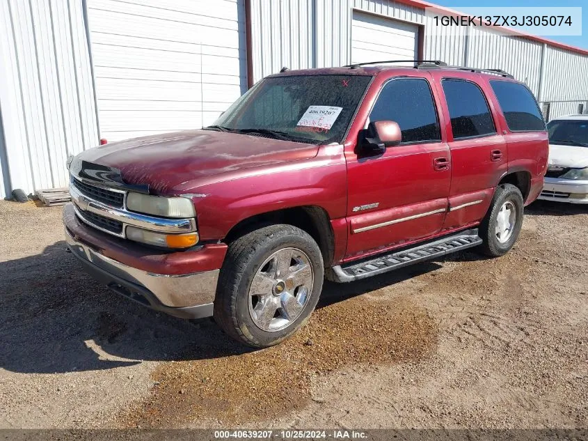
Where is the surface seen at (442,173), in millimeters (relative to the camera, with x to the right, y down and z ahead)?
(1341, -428, 4402)

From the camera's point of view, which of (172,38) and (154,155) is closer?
(154,155)

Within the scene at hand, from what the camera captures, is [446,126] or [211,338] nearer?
[211,338]

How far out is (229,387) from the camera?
118 inches

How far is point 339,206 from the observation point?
363cm

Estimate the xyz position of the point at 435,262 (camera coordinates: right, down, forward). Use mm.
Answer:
(1604, 472, 5500)

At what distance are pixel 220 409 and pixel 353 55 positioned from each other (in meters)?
11.0

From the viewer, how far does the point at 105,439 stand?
2.53m

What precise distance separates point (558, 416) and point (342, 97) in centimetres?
270

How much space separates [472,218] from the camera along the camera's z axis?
5027 mm

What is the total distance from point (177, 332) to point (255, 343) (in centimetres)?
70

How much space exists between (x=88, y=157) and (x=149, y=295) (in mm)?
1283

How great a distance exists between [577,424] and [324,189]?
6.82 feet

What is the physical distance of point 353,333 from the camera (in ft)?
12.2

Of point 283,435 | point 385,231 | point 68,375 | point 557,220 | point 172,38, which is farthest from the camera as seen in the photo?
point 172,38

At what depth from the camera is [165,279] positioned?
9.52 feet

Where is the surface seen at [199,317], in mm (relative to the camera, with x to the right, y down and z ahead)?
(-599, 612, 3082)

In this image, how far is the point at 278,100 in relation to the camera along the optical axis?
173 inches

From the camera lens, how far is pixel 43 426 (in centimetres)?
263

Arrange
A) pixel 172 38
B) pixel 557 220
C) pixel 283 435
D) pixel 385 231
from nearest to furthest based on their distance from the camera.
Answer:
pixel 283 435
pixel 385 231
pixel 557 220
pixel 172 38

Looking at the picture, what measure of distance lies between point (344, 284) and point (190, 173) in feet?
7.36

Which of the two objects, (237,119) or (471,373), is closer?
(471,373)

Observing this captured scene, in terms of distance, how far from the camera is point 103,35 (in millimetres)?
8422
